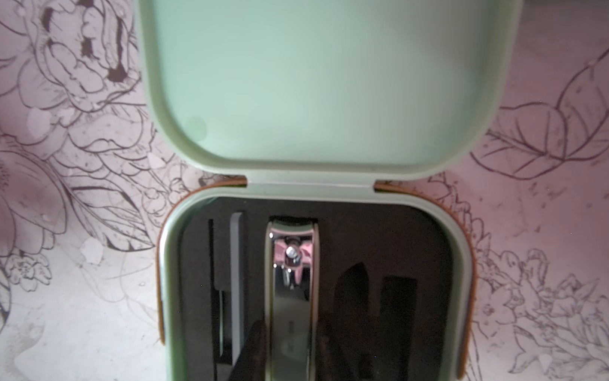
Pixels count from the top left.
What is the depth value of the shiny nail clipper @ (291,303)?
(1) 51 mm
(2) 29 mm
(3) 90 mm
3

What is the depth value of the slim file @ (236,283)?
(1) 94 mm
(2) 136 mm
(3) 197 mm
1

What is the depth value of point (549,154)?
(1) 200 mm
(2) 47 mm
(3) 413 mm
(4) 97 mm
4

